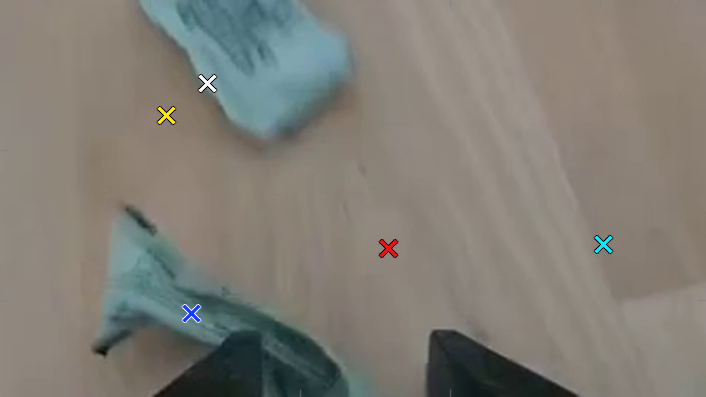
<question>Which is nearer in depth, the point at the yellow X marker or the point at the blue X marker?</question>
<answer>the point at the blue X marker</answer>
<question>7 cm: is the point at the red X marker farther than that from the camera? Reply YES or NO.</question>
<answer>YES</answer>
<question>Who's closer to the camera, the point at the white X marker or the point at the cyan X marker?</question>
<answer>the point at the cyan X marker</answer>
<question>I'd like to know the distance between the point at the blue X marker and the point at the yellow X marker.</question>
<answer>approx. 5.0 cm</answer>
